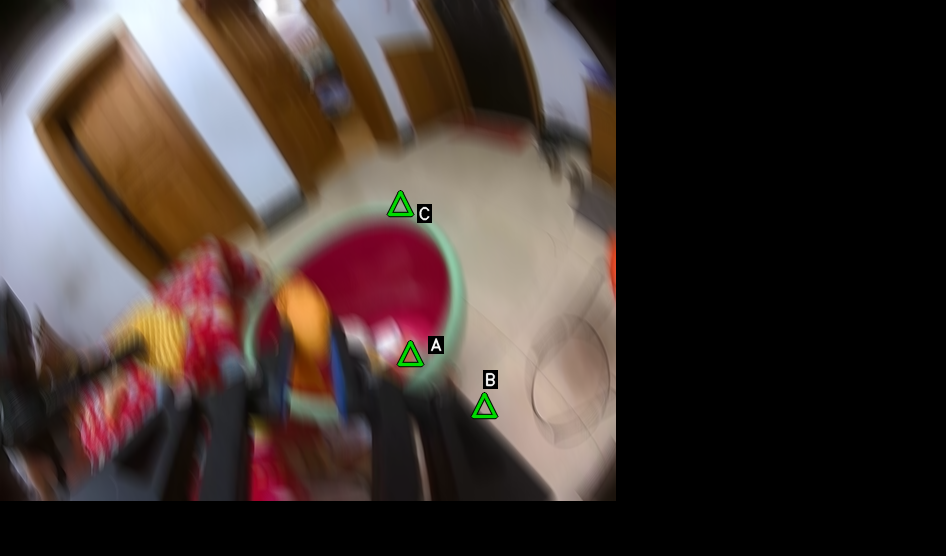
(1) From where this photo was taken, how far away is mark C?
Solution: 47.4 in
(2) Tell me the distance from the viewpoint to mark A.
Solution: 13.3 in
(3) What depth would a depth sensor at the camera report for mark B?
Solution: 16.2 in
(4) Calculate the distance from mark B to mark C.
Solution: 42.2 in
